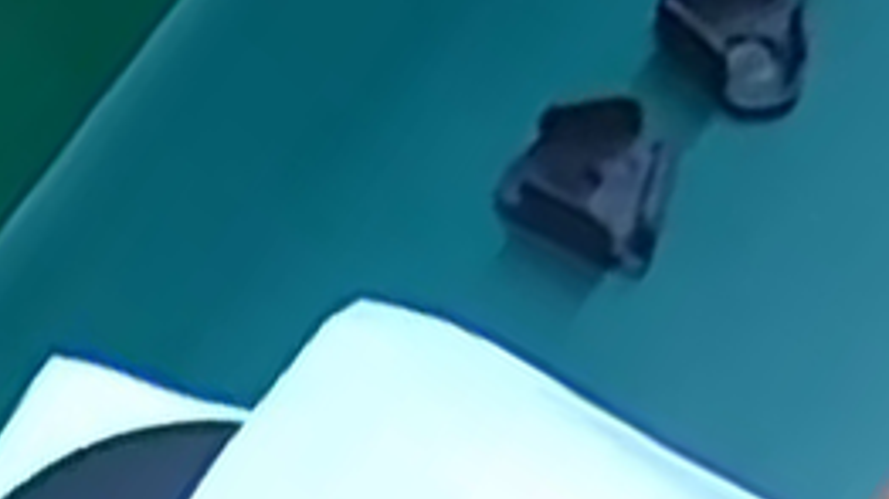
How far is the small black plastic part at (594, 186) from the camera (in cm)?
54.5
